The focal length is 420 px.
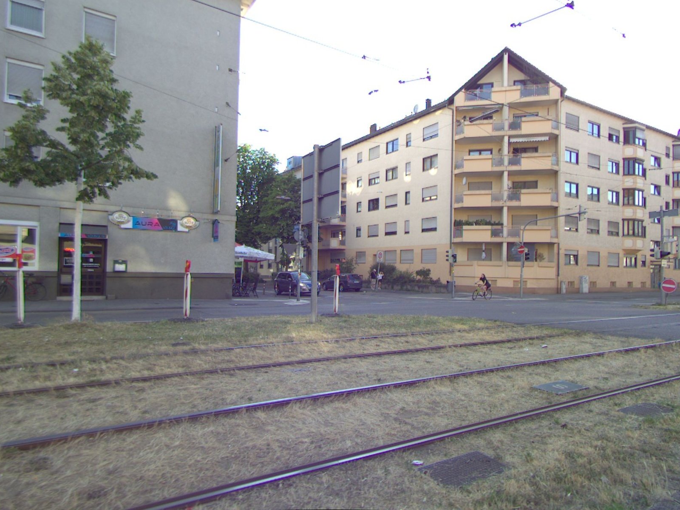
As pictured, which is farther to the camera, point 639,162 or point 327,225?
point 327,225

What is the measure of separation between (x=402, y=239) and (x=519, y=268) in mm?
11783

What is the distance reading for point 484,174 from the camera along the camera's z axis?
36.3 m

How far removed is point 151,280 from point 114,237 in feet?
7.64

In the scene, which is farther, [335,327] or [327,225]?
[327,225]

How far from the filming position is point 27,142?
23.4 feet

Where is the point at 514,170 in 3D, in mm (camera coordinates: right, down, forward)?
(14511, -6774, 35231)

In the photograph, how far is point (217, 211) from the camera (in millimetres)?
20173

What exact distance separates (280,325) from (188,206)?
12653 mm

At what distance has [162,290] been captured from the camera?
18869 mm

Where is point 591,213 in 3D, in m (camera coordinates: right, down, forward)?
(22.29, -3.57, 37.57)

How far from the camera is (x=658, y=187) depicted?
44.2m

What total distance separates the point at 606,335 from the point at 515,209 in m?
28.4

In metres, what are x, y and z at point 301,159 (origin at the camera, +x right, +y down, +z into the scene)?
(-1.05, -2.51, 11.50)

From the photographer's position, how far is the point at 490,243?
1418 inches

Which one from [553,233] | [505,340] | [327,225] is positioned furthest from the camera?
[327,225]

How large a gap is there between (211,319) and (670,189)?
52.6 m

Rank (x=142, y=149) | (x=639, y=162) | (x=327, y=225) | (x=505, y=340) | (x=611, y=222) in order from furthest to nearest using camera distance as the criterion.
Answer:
(x=327, y=225) > (x=639, y=162) > (x=611, y=222) > (x=142, y=149) > (x=505, y=340)

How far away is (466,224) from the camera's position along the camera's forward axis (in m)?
34.3

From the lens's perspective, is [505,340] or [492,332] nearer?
[505,340]

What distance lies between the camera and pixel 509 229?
3369cm

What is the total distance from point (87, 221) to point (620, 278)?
143ft

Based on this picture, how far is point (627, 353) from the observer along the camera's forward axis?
7321 mm
